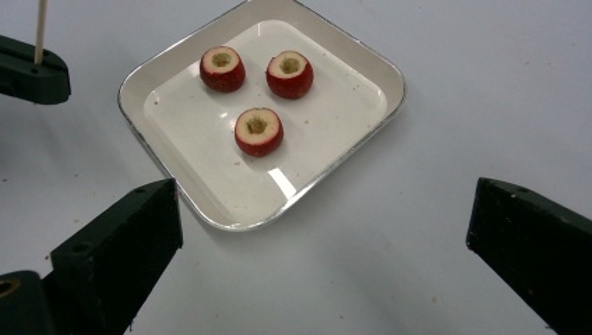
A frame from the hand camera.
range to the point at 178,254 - 16.9 centimeters
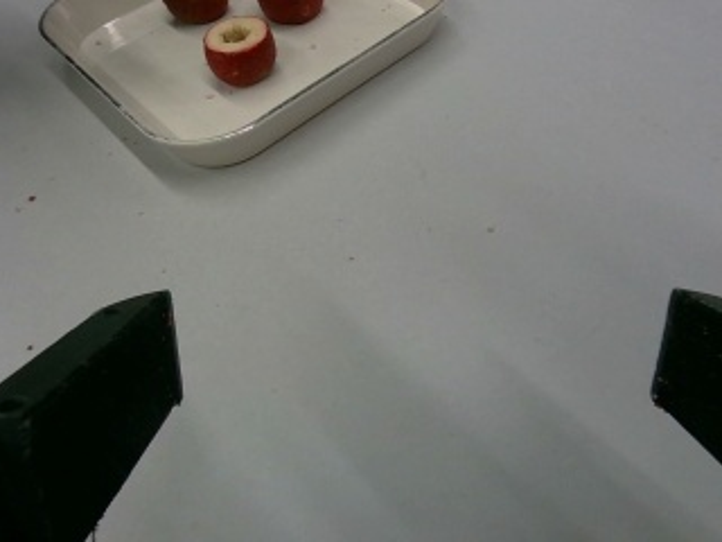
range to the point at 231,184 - 18.3 centimeters
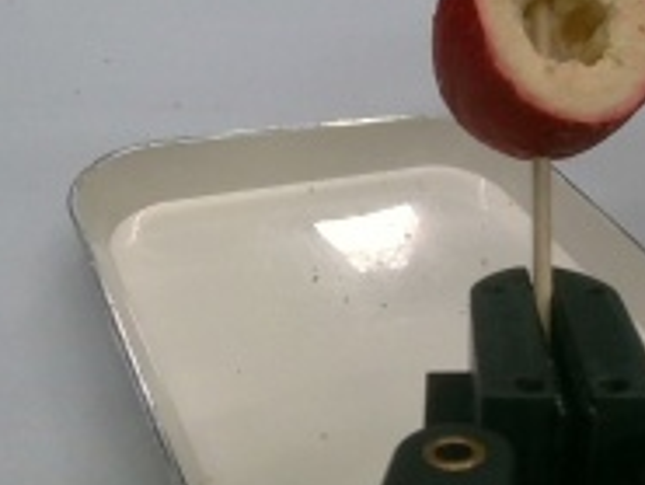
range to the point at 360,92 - 32.2 centimeters
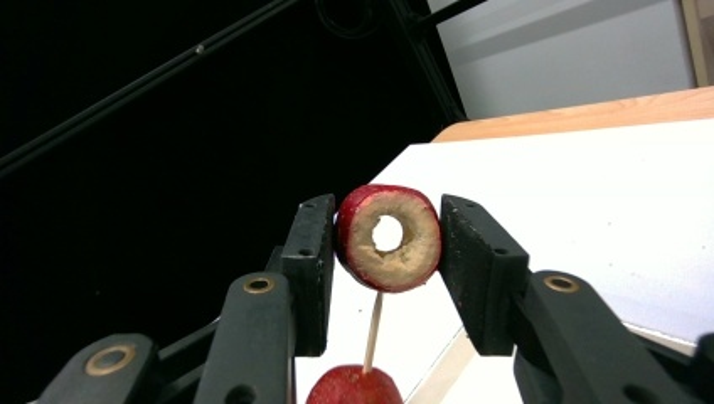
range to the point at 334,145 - 140.2 centimeters
